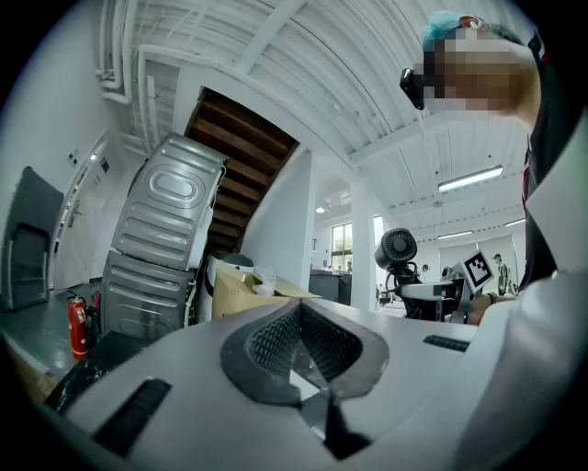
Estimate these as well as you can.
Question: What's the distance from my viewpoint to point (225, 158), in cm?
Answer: 89.0

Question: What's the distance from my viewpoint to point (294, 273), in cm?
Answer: 117.3

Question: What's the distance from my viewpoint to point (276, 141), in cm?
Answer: 145.8

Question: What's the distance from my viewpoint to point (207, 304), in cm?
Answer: 117.4

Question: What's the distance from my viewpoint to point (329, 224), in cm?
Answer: 431.7

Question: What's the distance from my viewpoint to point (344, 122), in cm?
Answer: 130.4

